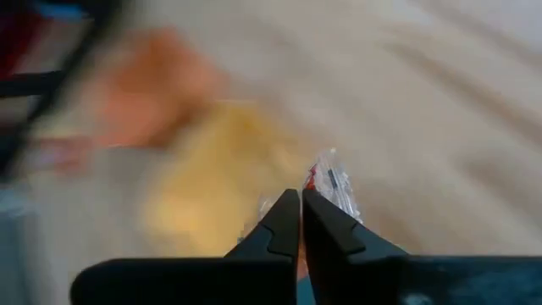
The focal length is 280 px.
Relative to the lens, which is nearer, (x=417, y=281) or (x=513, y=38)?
(x=417, y=281)

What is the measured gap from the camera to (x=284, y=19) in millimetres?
338

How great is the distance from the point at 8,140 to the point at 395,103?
0.684 m

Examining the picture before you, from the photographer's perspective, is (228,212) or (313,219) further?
(228,212)

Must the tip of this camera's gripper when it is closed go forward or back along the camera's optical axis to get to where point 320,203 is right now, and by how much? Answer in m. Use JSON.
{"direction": "back", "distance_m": 0.020}

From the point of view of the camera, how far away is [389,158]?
247mm

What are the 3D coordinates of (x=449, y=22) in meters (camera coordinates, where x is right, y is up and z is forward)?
(0.156, 0.118, 0.246)

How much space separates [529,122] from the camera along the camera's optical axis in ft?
0.672

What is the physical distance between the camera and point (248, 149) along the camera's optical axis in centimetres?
30.1

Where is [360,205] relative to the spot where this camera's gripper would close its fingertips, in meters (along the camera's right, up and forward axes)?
(0.066, -0.029, 0.141)

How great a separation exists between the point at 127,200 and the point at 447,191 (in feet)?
1.344

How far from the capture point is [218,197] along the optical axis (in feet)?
1.001

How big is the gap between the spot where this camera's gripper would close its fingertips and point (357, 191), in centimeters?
16.0

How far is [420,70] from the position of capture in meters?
0.249

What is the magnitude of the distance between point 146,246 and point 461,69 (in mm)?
412

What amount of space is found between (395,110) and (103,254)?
0.444m

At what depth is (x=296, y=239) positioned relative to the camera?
0.068 meters

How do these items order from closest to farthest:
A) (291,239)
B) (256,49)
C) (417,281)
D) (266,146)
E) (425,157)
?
(417,281), (291,239), (425,157), (266,146), (256,49)

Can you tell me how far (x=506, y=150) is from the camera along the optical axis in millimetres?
208

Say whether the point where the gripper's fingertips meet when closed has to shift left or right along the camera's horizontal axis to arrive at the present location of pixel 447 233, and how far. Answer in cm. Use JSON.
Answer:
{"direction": "right", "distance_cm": 12.5}

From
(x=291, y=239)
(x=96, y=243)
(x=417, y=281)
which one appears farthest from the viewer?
(x=96, y=243)

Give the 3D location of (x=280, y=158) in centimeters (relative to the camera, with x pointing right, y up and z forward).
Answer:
(0.5, -0.5, 28.4)

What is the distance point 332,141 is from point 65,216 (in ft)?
1.624

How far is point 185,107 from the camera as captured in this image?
14.37 inches

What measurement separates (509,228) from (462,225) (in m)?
0.028

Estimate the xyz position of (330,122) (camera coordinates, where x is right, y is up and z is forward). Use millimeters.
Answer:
(56, 32, 281)

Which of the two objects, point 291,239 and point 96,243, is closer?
point 291,239
